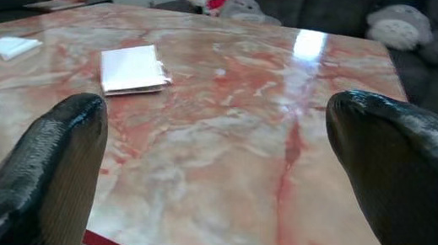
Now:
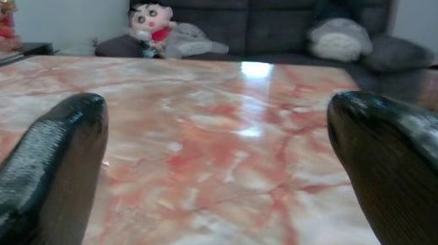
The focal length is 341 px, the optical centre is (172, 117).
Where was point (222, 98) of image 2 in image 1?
[264, 49]
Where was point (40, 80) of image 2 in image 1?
[111, 19]
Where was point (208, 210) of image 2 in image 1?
[238, 107]
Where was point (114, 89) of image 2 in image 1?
[173, 32]
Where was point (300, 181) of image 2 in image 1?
[312, 103]
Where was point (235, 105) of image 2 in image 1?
[275, 54]
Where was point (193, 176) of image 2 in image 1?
[231, 89]
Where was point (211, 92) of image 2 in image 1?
[256, 43]
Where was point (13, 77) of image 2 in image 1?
[88, 15]
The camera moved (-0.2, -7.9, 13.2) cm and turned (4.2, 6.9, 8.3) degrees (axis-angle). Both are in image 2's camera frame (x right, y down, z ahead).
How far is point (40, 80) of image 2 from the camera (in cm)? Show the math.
Same point in image 1: (111, 19)
Lens distortion: small
With the camera's turn undone = (111, 19) rotated by (-4.2, -6.9, -8.3) degrees = (57, 56)
Parallax in y = 56 − 80 = -24 px
Pixels from centre = 56 − 117 = -61 px
Depth = (focal length × move down − pixels from centre × move ahead) ÷ parallax = (341 × (-7.9) − (-61) × 13.2) ÷ (-24) = (-2693.9 − (-805.2)) ÷ (-24) = -1888.7 ÷ (-24) = 78.7 cm
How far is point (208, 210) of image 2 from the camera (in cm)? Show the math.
Same point in image 1: (238, 107)
Lens distortion: small
With the camera's turn undone = (238, 107) rotated by (-4.2, -6.9, -8.3) degrees = (196, 126)
Parallax in y = 126 − 210 = -84 px
Pixels from centre = 126 − 117 = 9 px
Depth = (focal length × move down − pixels from centre × move ahead) ÷ parallax = (341 × (-7.9) − 9 × 13.2) ÷ (-84) = (-2693.9 − 118.8) ÷ (-84) = -2812.7 ÷ (-84) = 33.5 cm
